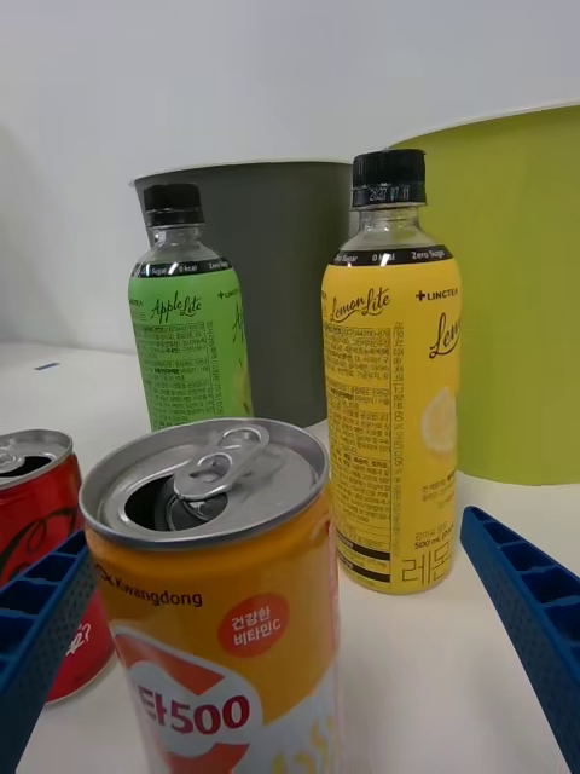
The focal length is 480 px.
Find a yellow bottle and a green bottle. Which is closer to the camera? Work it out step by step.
Yellow bottle: pixel (393, 375), depth ≈ 20.1 cm
Green bottle: pixel (191, 329), depth ≈ 25.5 cm
Depths: 20.1 < 25.5
Closer to the camera: yellow bottle
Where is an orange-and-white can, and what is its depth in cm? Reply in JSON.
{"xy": [222, 605], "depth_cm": 8.1}
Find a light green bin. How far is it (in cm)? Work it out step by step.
Position in the image: (512, 302)
Edges: (487, 121), (487, 478)
Apparent span = 478 − 121 = 357 px
Actual span ≈ 22.9 cm
Distance = focal length × actual span / apparent span = 480 × 22.9 / 357 = 30.8 cm
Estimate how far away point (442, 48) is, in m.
0.416
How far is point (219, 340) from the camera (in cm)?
26.3
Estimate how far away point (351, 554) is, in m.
0.246
